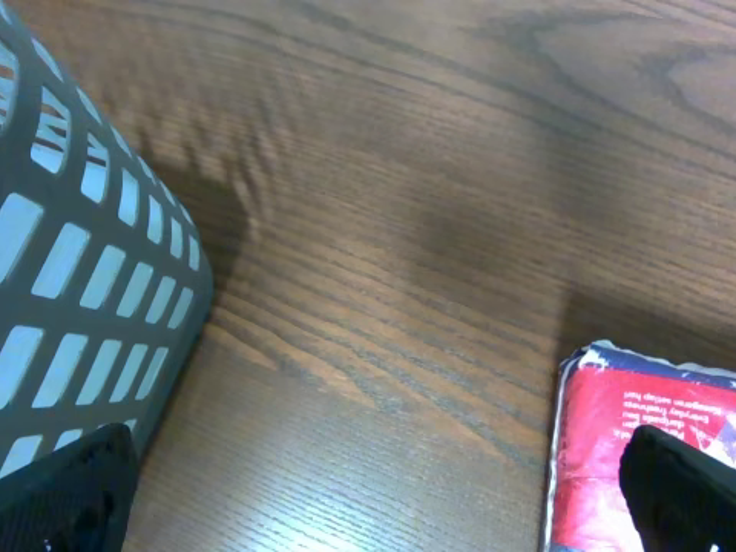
> The surface at (8,319) — depth?
(A) 143 mm
(B) 84 mm
(C) 246 mm
A
> Report the depth value at the surface at (561,233).
(A) 98 mm
(B) 168 mm
(C) 286 mm
(D) 487 mm
C
> How much extra distance from the camera does the surface at (707,123) have compared with the surface at (2,515)?
(A) 66 mm
(B) 123 mm
(C) 227 mm
C
> Seen from the camera, which is farther off, the surface at (445,359) or the surface at (315,144)?
(A) the surface at (315,144)
(B) the surface at (445,359)
A
